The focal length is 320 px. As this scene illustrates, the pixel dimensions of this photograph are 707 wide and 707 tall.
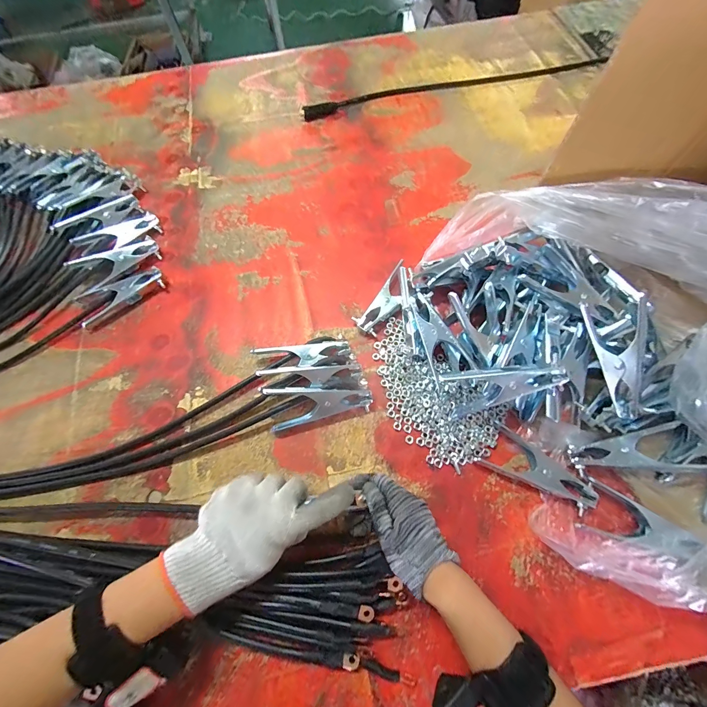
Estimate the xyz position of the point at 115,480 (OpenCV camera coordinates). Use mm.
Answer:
(-308, 164, 416)

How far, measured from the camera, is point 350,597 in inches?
12.99

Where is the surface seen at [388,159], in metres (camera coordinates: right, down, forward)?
(0.068, -0.381, 0.632)

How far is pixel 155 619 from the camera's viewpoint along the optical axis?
276 millimetres

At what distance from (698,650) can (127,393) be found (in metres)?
0.734

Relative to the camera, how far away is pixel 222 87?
2.454 ft

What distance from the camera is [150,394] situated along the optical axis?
45.8 centimetres

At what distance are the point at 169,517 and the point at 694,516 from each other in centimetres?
62.0

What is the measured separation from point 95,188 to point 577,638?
0.964m

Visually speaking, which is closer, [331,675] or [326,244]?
[331,675]

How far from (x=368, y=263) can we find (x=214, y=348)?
282 millimetres

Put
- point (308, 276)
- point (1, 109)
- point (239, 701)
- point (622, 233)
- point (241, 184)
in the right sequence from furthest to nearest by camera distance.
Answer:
point (1, 109)
point (241, 184)
point (308, 276)
point (622, 233)
point (239, 701)

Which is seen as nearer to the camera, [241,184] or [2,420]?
[2,420]

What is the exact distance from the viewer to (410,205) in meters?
0.579

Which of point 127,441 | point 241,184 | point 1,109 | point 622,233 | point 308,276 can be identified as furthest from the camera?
point 1,109

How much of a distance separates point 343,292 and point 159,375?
0.300m

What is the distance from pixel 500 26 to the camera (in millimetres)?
815

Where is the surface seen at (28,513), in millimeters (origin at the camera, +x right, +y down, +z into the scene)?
(-404, 199, 399)

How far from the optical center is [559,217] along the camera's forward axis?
0.405 meters

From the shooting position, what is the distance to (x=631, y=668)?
32.3 cm

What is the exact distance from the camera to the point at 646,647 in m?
0.332

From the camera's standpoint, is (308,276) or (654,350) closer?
(654,350)

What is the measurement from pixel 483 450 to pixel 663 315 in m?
0.315
